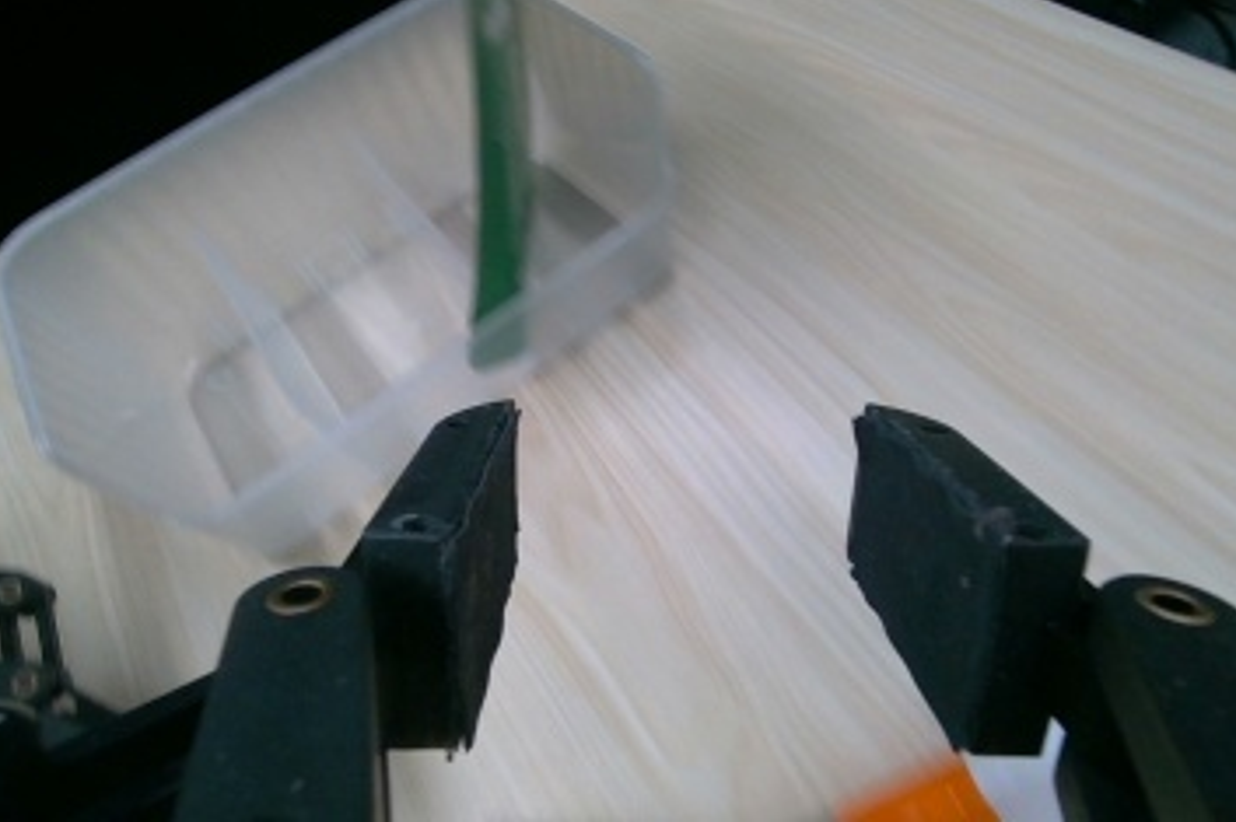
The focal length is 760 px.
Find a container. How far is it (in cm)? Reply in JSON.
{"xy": [232, 292], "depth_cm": 35.2}
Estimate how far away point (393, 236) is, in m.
0.38
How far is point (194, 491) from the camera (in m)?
0.32
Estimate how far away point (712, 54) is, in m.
0.42
